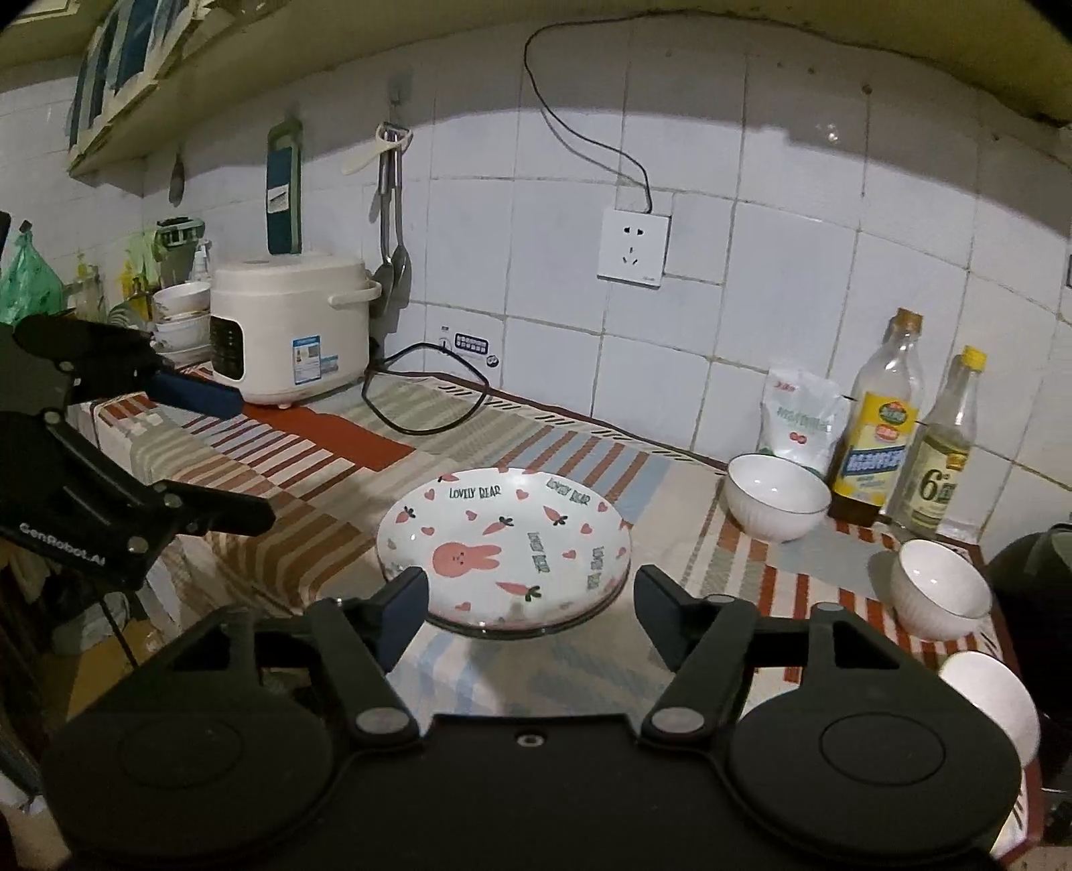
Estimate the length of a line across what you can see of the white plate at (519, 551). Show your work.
True size: about 19.8 cm
Edge pixels: (376, 545), (629, 558)
Apparent size = sqrt((629 - 376)^2 + (558 - 545)^2) = 253 px
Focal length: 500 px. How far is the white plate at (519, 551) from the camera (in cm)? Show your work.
Distance from the camera = focal length * true size / apparent size = 500 * 19.8 / 253 = 39.1 cm
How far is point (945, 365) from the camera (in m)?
0.436
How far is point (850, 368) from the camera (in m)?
0.508
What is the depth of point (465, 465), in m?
0.577
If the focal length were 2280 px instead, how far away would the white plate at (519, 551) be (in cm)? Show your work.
Distance from the camera = focal length * true size / apparent size = 2280 * 19.8 / 253 = 178.4 cm
